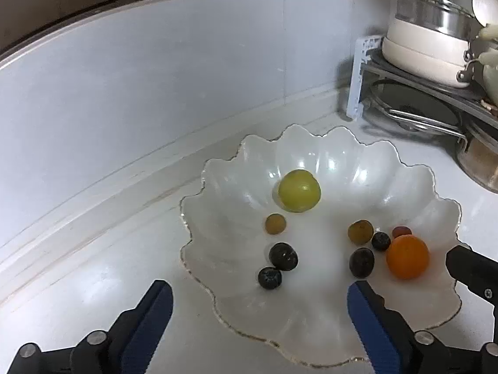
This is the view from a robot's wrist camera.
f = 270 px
Q: In terms of distance to the camera, which is greater: the yellow-brown round fruit at 361,231 or the white scalloped plate at 303,319?
A: yellow-brown round fruit
Q: Please give distance of the yellow-brown round fruit at 361,231 from the yellow-green round fruit at 298,190. Answer in centimetres.
A: 8.0
Q: Please work out how wide the yellow-green round fruit at 298,190 is. Answer in centimetres.
A: 4.6
